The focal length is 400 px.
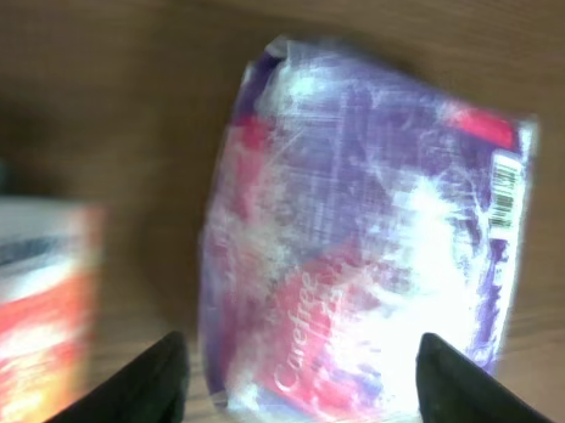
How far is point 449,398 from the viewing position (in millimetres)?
73

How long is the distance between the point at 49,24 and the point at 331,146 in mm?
113

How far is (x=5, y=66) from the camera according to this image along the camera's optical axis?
0.141m

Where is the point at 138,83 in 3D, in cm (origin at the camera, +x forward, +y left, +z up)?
(15.7, 5.7, 5.1)

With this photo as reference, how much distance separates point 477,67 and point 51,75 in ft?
0.707

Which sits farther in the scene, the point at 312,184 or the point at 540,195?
the point at 540,195

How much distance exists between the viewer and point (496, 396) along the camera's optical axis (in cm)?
6.2

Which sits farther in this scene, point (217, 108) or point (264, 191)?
point (217, 108)

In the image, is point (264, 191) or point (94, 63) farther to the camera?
point (94, 63)

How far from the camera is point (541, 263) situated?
256 mm

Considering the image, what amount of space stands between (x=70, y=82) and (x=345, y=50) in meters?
0.119

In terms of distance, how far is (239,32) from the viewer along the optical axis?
17.1 centimetres

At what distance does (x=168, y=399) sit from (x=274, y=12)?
16.0cm

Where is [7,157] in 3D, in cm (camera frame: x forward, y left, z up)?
(14.3, 9.7, 1.9)

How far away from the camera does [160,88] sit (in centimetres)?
16.0

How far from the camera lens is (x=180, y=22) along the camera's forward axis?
0.162 meters

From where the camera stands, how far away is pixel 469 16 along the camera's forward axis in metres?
0.219

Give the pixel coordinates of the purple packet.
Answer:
(365,223)
